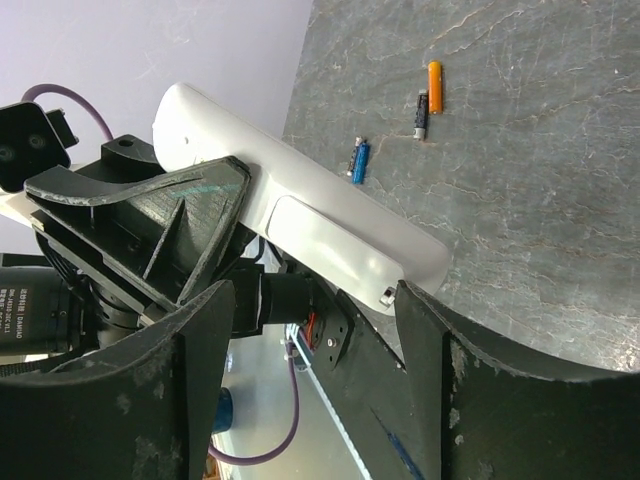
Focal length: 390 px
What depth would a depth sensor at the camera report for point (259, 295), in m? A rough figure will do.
Approximately 0.44 m.
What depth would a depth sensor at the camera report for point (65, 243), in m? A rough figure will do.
Approximately 0.20 m.
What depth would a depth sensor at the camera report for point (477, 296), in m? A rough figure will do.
Approximately 0.28 m.
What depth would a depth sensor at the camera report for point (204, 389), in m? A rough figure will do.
Approximately 0.11 m.
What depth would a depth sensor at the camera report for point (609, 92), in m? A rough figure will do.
Approximately 0.21 m.
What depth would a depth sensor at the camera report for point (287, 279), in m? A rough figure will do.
Approximately 0.47 m.
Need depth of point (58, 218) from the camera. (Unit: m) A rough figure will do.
I'd say 0.19 m.
